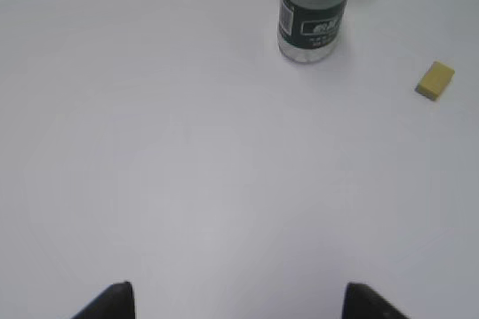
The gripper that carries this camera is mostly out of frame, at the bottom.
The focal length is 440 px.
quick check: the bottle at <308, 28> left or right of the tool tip Right
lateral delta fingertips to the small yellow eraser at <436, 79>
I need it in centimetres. 19.1 centimetres right
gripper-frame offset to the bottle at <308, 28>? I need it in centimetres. 6.9 centimetres right / 7.2 centimetres up / 31.9 centimetres forward
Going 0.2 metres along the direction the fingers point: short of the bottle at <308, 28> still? Yes
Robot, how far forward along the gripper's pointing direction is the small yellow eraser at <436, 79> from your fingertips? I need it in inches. 12.7 inches
